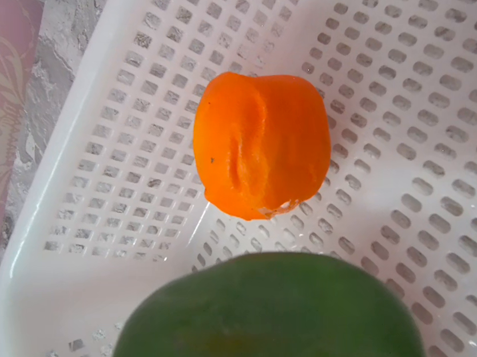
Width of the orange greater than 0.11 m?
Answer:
No
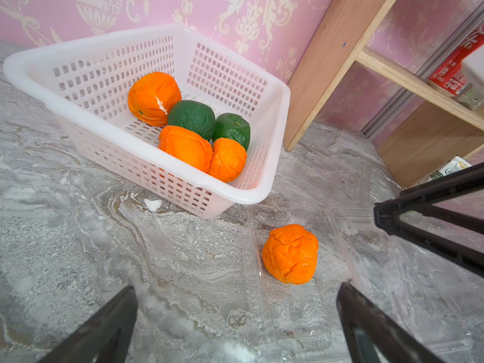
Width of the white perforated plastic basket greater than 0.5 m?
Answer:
No
